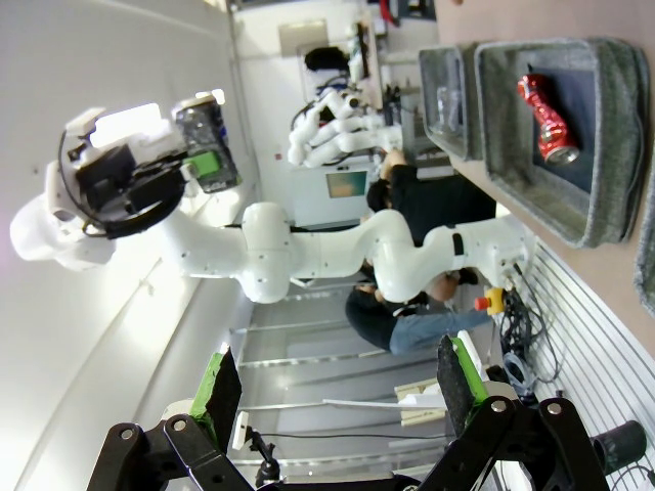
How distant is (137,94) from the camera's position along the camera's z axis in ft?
8.14

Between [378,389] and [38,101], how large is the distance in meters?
3.67

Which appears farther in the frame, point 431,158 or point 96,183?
point 431,158

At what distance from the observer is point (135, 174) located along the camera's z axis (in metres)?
0.40

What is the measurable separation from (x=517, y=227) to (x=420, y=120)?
55.11 inches

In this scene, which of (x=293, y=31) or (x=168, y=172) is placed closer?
(x=168, y=172)

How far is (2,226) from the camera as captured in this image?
1.22 metres

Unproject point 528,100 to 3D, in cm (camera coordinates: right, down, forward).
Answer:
(27.4, -20.7, 41.9)

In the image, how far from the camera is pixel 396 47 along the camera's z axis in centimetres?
430.5

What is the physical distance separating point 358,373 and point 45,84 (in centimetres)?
367.2

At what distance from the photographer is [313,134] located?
2325 mm

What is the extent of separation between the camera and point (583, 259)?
42.3 cm

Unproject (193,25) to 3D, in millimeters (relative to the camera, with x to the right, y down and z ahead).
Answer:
(-1489, -2637, 3528)

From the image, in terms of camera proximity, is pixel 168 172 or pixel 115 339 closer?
pixel 168 172

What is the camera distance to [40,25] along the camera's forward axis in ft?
4.38

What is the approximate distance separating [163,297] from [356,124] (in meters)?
1.89

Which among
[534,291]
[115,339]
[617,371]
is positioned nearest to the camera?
[617,371]

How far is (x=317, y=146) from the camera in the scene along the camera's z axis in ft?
7.57

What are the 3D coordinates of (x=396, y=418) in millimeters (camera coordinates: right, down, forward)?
(701, 1583, 3346)

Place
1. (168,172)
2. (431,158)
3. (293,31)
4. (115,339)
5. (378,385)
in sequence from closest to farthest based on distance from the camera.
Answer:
(168,172) → (115,339) → (431,158) → (378,385) → (293,31)

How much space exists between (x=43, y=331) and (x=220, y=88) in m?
3.88

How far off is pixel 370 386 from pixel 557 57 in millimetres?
3607

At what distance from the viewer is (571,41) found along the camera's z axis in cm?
26.2
